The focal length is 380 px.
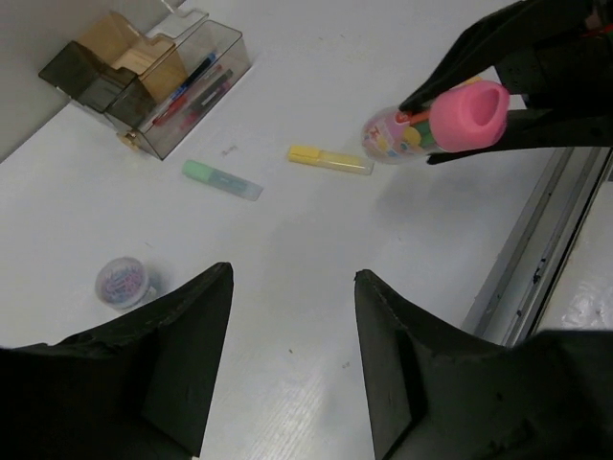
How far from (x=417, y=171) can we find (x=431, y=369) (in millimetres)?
473

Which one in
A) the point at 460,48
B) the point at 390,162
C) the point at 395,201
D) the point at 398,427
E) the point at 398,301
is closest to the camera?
the point at 398,427

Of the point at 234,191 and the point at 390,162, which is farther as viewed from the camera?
the point at 234,191

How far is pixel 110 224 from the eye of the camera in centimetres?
51.8

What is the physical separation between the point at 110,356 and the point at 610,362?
67 millimetres

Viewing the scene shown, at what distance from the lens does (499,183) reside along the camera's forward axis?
0.484 m

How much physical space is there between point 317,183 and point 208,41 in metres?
0.328

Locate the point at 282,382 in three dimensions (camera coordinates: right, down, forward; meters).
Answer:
(-0.027, 0.163, 0.409)

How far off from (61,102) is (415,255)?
62.2 cm

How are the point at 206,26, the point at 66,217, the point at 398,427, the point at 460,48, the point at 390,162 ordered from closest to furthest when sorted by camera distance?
1. the point at 398,427
2. the point at 460,48
3. the point at 390,162
4. the point at 66,217
5. the point at 206,26

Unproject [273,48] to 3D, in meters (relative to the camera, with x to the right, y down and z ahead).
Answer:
(-0.056, -0.314, 0.636)

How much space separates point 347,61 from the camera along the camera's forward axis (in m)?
0.604

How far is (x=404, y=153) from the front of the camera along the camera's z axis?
0.299 m

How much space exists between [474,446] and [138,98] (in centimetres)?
62.3

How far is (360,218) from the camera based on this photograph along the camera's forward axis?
483mm

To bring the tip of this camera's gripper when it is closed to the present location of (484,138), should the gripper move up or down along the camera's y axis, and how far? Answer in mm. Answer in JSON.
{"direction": "up", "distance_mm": 76}

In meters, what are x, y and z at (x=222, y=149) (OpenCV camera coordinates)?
(-0.124, -0.124, 0.555)

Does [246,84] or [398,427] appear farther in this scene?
[246,84]

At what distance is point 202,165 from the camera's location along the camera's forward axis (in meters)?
0.527

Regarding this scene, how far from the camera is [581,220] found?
0.461 m

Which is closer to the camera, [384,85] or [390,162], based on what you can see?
[390,162]

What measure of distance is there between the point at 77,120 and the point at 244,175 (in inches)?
12.61

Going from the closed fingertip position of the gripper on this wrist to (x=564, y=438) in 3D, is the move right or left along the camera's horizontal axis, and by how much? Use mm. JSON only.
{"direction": "right", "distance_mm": 30}

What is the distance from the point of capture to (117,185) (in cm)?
54.6

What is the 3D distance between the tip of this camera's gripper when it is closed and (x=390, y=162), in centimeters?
20.9

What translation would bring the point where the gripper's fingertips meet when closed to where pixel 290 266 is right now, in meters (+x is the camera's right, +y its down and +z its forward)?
(-0.013, 0.025, 0.315)

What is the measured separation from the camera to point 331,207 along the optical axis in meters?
0.494
